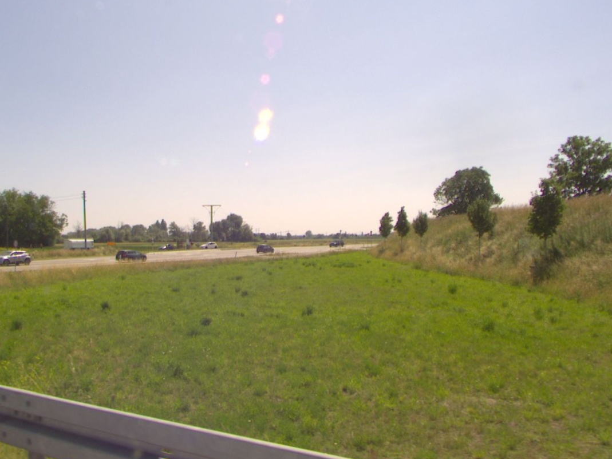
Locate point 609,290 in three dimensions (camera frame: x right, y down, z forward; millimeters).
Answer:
(14140, 2824, 29015)

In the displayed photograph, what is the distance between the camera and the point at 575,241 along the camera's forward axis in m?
38.8

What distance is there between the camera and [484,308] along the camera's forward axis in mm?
28600

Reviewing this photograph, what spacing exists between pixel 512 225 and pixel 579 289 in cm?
2518

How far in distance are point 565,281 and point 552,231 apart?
5.76 metres

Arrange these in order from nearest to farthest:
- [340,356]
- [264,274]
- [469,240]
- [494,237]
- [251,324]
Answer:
[340,356] → [251,324] → [264,274] → [494,237] → [469,240]

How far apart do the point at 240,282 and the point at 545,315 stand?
2255cm

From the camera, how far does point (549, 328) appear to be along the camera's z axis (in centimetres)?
2276

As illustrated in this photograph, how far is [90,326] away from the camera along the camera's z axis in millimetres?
21396

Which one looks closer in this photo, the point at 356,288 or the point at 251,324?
the point at 251,324

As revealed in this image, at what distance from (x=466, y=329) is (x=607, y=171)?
176ft

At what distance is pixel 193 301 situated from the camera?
29.9m

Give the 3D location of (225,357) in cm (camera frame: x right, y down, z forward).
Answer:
(-237, 362, 1619)

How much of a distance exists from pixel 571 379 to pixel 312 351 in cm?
666

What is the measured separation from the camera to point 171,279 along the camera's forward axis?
43873mm

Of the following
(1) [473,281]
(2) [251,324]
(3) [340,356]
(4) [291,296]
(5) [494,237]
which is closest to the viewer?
(3) [340,356]

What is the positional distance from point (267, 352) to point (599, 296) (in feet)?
63.2

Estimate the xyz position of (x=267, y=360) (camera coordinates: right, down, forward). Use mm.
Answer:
(-1123, 3560, 15831)

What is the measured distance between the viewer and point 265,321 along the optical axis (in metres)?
23.1

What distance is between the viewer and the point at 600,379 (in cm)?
1498

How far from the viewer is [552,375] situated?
1526 centimetres

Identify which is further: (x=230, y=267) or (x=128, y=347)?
(x=230, y=267)

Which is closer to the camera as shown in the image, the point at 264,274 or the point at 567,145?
the point at 264,274
